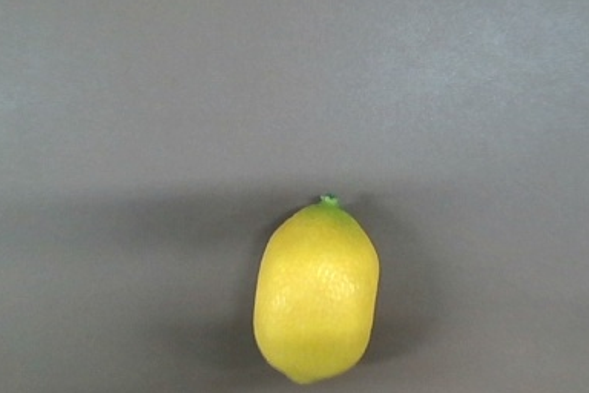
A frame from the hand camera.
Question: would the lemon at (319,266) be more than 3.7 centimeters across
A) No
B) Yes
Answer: B

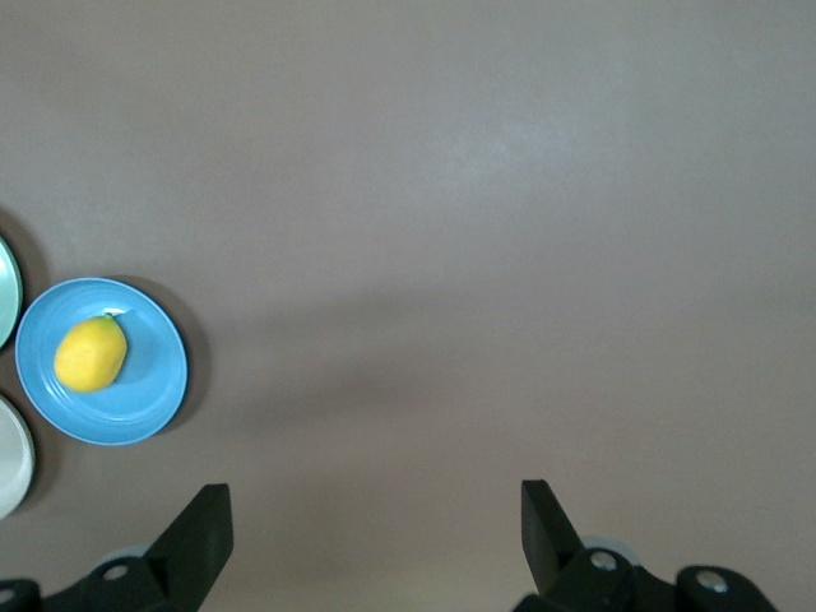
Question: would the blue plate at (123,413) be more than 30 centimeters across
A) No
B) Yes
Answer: A

